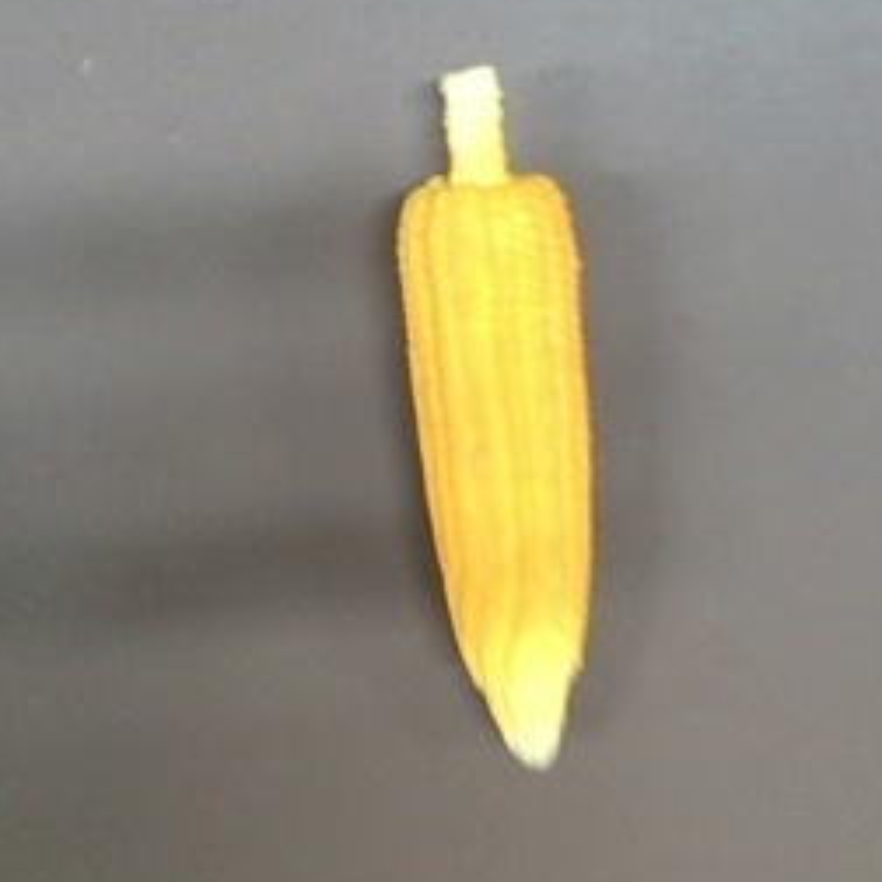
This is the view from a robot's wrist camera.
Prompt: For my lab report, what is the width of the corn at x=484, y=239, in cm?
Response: approx. 4.7 cm

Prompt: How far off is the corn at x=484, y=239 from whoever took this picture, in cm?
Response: approx. 36.3 cm

